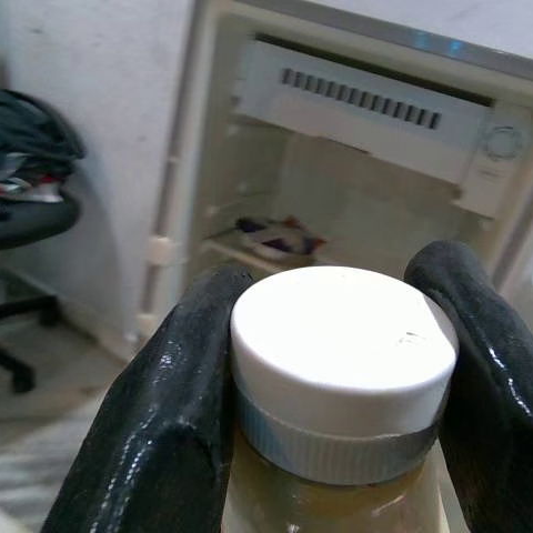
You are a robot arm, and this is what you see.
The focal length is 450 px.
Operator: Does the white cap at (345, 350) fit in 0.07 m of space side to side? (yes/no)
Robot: Yes
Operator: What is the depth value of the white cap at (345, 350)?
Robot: 0.064 m
